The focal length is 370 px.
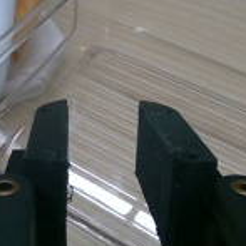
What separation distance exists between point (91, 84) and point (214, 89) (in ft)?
0.28

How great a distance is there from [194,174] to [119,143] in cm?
15.1

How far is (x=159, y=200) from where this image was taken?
86 mm

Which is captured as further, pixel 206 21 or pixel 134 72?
pixel 134 72

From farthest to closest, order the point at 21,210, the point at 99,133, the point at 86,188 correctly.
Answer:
1. the point at 99,133
2. the point at 86,188
3. the point at 21,210

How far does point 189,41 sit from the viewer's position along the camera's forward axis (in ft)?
0.92

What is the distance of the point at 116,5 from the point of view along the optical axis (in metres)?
0.28

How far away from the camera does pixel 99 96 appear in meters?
0.25

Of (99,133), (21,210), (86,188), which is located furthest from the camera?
(99,133)

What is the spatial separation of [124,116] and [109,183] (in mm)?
50

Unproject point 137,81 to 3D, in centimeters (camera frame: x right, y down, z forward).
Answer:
(1.0, -3.0, 26.0)

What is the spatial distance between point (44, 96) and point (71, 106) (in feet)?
0.07

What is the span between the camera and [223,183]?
0.08m

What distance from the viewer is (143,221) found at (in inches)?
7.86

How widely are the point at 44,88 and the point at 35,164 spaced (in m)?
0.17

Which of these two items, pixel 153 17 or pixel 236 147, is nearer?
pixel 236 147

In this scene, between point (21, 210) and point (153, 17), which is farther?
point (153, 17)

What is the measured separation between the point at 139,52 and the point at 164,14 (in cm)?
3.5

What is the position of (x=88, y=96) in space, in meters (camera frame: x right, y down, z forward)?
(-0.024, -0.018, 0.247)

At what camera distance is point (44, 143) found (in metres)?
0.08

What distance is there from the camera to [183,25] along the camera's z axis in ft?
0.86

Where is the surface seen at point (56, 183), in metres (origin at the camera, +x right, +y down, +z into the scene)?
(-0.014, 0.013, 0.075)

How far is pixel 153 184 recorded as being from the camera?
91 millimetres
